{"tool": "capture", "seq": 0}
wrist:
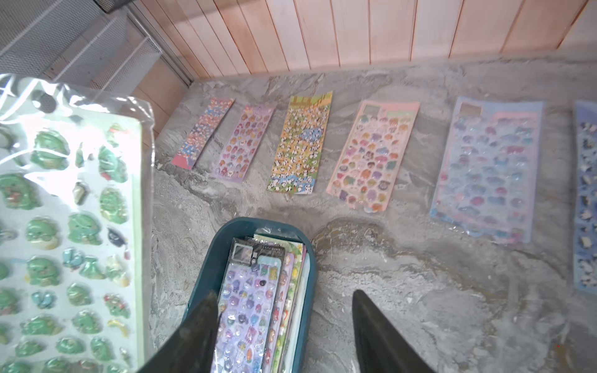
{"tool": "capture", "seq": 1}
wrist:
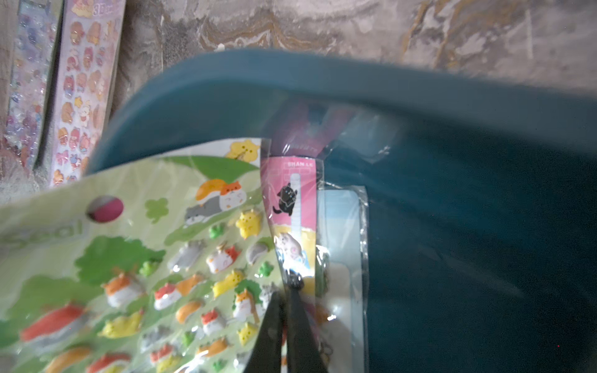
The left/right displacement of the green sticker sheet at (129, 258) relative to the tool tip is 2.1 inches to the left.
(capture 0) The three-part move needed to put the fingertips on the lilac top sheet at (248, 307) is 2.2 inches to the left, 7.7 inches down and 5.2 inches forward.
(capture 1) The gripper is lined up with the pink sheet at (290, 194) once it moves 0.0 inches to the right and 1.8 inches up.
